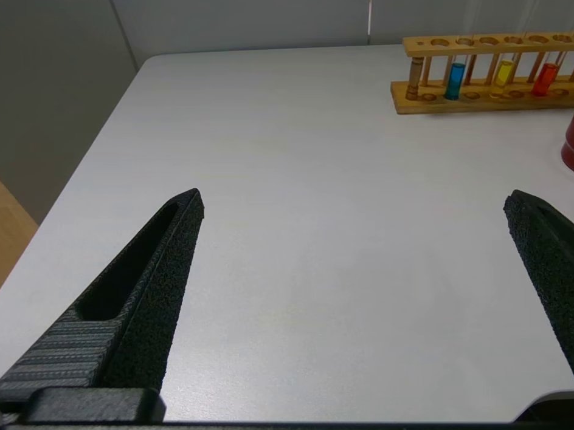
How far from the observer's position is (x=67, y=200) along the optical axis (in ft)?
1.223

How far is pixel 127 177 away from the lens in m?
0.392

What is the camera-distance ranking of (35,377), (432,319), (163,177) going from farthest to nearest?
1. (163,177)
2. (432,319)
3. (35,377)

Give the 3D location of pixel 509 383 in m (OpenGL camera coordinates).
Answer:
(0.135, -0.102, -0.225)

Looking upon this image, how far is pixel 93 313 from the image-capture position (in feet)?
0.227

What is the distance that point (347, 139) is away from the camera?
1.329 ft

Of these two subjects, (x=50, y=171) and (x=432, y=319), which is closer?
(x=432, y=319)

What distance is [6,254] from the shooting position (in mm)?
1115

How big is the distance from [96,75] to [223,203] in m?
0.394

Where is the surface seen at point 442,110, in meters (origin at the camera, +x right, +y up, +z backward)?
(0.177, 0.119, -0.427)

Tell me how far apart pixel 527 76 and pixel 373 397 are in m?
0.450

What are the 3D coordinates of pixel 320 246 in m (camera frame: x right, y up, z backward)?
(0.028, -0.025, -0.312)

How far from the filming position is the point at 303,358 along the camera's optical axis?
249mm

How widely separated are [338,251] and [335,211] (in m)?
0.045

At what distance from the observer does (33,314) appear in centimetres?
29.0

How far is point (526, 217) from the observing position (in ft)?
0.316

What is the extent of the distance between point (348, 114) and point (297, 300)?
0.800ft

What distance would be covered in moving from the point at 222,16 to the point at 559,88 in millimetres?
433

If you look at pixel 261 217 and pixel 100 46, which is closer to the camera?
pixel 261 217

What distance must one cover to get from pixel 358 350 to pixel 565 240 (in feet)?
0.618

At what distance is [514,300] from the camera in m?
0.263

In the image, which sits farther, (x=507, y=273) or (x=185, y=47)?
(x=185, y=47)

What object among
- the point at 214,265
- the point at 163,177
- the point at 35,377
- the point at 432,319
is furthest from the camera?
the point at 163,177
